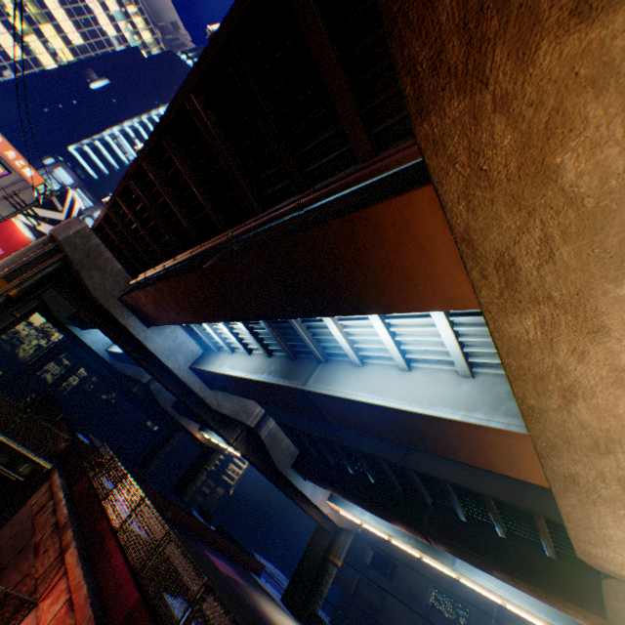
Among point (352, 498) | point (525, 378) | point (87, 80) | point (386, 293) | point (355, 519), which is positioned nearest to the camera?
point (525, 378)

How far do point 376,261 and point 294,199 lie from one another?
8.53 ft

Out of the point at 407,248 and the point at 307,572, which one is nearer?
the point at 407,248

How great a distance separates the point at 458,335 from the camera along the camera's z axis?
757 centimetres

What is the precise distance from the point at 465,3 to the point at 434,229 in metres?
2.40

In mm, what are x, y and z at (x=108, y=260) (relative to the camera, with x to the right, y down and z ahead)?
(-10608, -2722, 16281)

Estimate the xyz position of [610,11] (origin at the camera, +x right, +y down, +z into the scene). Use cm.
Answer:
(176, -178, 184)

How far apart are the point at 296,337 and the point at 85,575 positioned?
9.29m

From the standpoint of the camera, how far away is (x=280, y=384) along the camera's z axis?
12227mm

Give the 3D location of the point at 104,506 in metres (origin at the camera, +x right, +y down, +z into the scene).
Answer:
(-7.92, 7.36, 11.87)

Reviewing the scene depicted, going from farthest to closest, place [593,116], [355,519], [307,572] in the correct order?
[307,572] → [355,519] → [593,116]

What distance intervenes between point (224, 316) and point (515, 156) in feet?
30.7

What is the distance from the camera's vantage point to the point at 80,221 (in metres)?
15.6

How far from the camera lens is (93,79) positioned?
50375mm

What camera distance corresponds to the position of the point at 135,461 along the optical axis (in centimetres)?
7031

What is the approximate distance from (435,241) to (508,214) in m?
1.54

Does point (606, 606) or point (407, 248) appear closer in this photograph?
point (407, 248)

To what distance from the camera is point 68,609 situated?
8414 mm

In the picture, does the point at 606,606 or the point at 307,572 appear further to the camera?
the point at 307,572

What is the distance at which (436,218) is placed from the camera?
4164 millimetres

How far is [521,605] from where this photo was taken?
15.8m

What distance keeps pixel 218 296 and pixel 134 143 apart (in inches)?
2353

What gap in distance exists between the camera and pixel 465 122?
2.57m
